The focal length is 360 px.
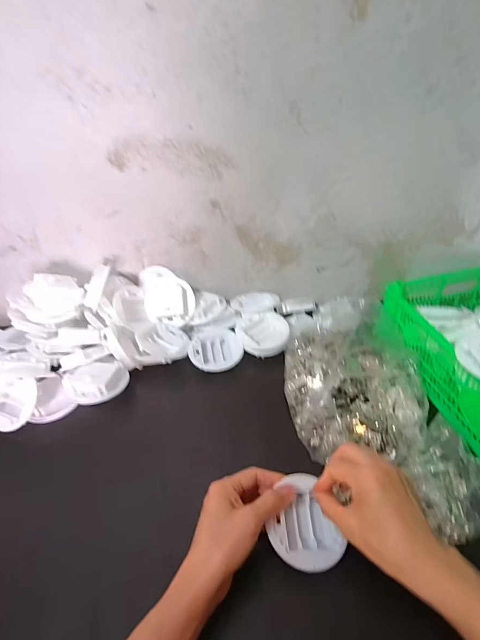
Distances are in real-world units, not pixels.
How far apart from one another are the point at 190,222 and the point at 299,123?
0.223 m

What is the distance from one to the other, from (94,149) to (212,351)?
0.345 metres

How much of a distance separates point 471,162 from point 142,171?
0.501 metres

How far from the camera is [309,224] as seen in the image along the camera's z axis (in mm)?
602

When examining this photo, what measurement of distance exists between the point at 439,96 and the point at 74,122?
50.3cm

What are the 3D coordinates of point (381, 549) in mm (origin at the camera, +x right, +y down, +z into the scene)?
(121, 196, 286)

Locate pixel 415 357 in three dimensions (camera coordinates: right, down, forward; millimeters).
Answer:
(265, 56, 512)

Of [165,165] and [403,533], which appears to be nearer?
[403,533]

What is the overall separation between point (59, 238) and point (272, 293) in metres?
0.374

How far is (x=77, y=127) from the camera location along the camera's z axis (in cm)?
52.3

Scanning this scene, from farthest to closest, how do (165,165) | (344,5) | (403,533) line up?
(165,165) → (344,5) → (403,533)

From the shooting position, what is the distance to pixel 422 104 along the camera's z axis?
485 mm

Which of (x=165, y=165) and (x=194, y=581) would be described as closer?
(x=194, y=581)

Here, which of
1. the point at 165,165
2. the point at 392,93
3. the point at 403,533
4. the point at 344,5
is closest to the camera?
the point at 403,533

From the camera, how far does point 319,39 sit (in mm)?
454

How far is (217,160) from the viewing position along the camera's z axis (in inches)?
21.43

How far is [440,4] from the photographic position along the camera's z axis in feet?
1.415

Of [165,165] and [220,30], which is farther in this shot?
[165,165]

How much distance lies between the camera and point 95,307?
1.969 feet

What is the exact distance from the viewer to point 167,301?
0.614 meters

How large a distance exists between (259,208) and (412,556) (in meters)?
0.500

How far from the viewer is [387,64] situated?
1.524 ft

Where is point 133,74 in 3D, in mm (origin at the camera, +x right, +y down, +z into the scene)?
(-135, -317, 486)
